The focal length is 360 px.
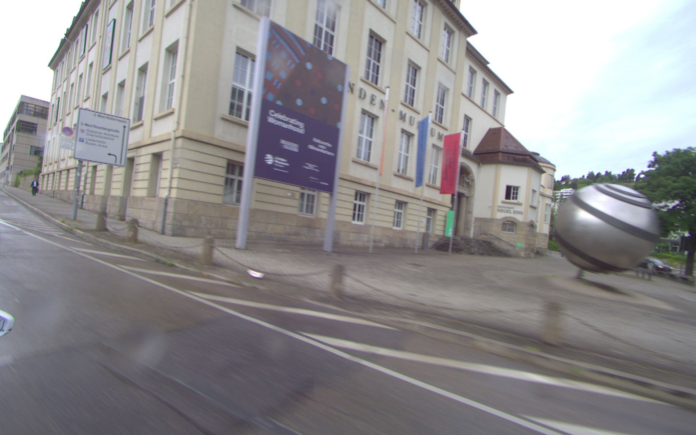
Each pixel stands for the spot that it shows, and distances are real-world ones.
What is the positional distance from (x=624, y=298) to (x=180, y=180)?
1604 centimetres

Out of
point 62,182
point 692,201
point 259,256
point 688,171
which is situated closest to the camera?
point 259,256

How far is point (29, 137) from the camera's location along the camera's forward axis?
7281 centimetres

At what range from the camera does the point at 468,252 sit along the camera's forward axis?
2607cm

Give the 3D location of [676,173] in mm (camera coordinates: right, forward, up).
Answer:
(24300, 26625, 3822)

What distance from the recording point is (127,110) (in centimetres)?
2002

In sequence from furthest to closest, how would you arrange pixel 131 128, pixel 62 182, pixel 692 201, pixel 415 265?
pixel 62 182 > pixel 692 201 > pixel 131 128 > pixel 415 265

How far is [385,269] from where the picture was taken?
12253 mm

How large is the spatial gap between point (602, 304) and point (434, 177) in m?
19.7

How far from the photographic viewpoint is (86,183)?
1012 inches

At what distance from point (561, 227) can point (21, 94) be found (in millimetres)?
97332

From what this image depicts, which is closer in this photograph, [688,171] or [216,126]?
[216,126]

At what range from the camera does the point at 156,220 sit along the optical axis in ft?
50.1

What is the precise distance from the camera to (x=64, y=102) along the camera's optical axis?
41.5 m

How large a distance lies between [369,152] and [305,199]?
6.24 meters

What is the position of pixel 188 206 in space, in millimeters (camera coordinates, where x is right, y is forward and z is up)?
(-6498, 14400, 816)

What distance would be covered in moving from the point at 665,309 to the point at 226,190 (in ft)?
53.7

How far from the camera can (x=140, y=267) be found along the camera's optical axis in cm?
810

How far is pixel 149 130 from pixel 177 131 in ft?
12.6

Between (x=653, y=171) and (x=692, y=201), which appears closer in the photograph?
(x=692, y=201)

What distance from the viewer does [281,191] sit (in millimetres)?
17655

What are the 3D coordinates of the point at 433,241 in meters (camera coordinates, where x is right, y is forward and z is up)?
(6.63, 28.29, -1.11)

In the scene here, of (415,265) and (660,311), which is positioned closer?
(660,311)
